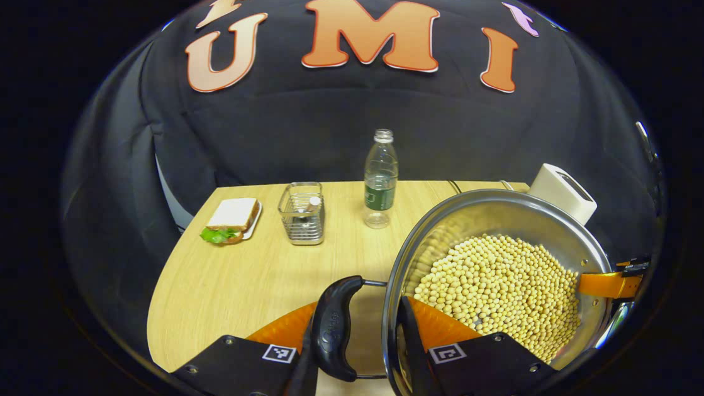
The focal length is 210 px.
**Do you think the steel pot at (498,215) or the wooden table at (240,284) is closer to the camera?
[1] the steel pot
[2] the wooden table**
[1]

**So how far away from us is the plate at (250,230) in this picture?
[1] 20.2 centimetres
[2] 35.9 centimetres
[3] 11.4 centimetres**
[2]

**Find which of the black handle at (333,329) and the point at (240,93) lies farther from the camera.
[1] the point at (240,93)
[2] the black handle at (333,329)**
[1]

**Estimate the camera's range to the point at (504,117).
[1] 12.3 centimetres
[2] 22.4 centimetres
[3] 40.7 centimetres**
[3]

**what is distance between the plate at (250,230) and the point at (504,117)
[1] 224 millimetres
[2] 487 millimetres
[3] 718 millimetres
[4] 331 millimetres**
[3]

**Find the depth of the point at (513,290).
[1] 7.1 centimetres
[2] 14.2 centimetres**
[2]

